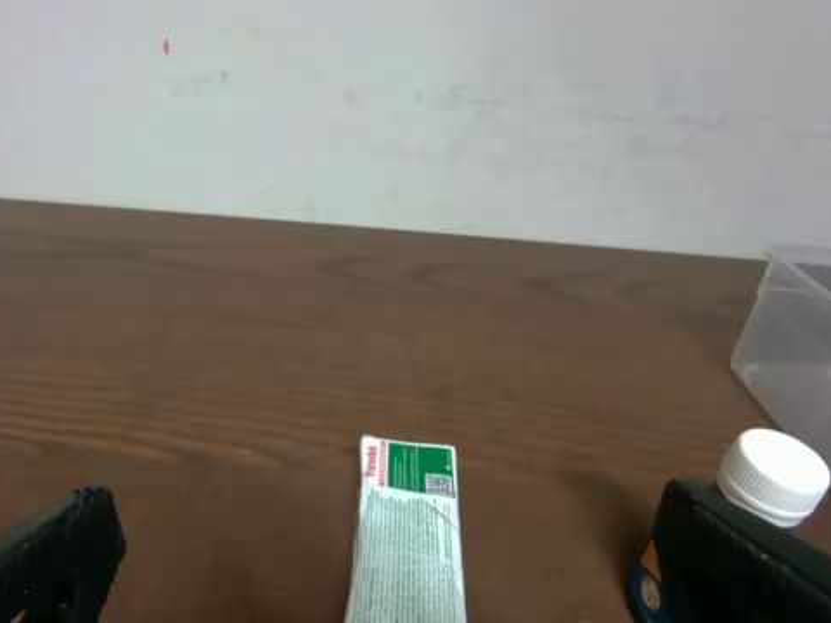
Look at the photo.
Compared with the jaws, is the container at x=830, y=348 on the left or the right? Right, no doubt.
Compared with the jaws, is the bottle on the left or the right? Right, no doubt.
How far should the end effector advance along its axis to be level with the container at x=830, y=348 in cm? 23.0 cm.
